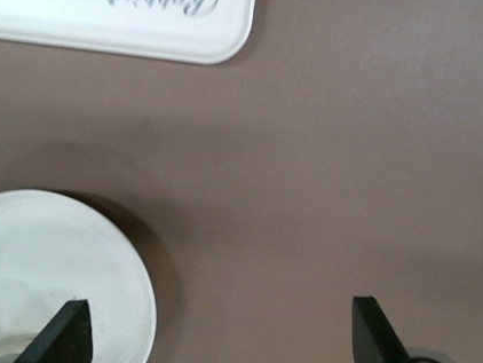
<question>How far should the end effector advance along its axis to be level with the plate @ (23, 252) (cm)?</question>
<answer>21.0</answer>
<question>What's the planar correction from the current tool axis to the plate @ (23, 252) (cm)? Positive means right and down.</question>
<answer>-18.2, 5.7</answer>
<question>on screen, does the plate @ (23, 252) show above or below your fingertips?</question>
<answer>above</answer>
